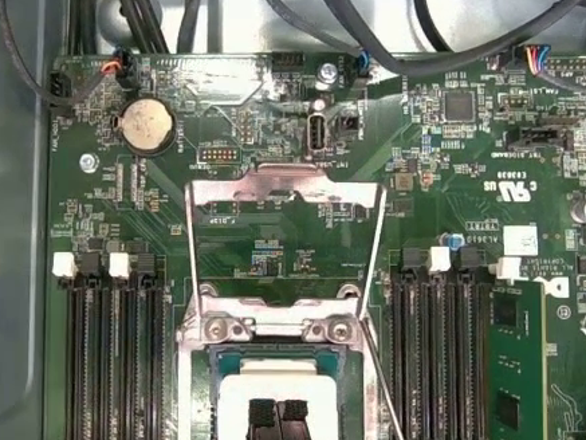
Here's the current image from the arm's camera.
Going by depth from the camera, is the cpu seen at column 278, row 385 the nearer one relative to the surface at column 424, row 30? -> yes
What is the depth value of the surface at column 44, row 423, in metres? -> approx. 0.195 metres
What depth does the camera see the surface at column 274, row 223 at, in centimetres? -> approx. 20.7 centimetres
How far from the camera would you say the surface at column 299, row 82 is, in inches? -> approx. 8.3 inches
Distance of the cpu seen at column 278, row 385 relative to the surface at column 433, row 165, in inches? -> approx. 4.1 inches
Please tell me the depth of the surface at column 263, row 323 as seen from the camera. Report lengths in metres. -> approx. 0.198 metres
